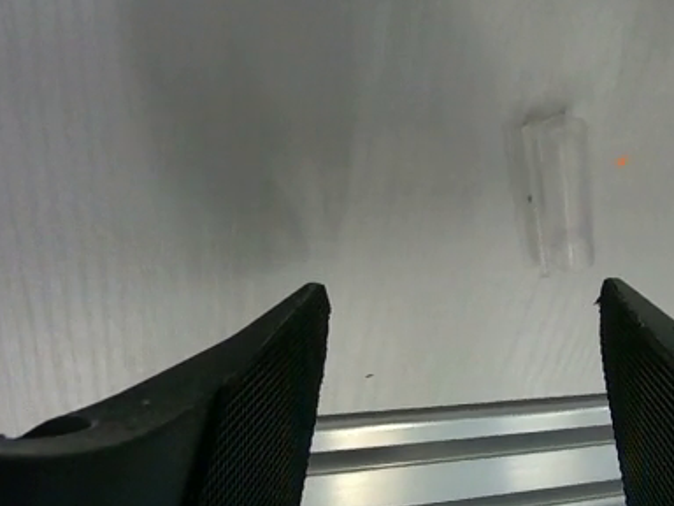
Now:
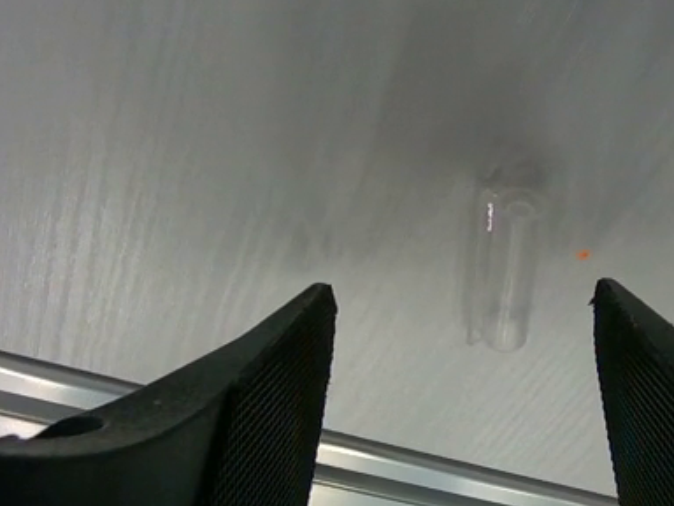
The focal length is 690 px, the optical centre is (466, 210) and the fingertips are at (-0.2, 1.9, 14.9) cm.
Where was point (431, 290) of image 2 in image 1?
[489, 235]
